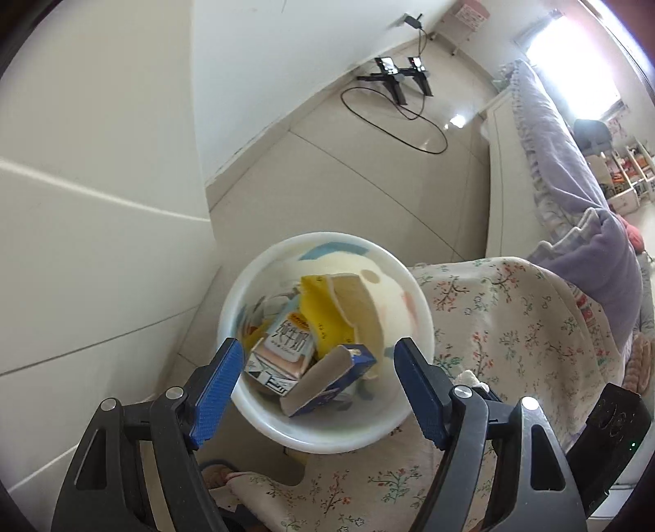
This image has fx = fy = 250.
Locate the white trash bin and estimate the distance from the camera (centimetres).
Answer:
(262, 422), 16.5 cm
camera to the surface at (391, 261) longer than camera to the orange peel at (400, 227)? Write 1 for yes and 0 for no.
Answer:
The camera can't see the orange peel from here.
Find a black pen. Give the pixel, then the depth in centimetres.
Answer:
I don't see a black pen.
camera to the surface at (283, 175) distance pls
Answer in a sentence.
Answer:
The depth is 57.6 cm.
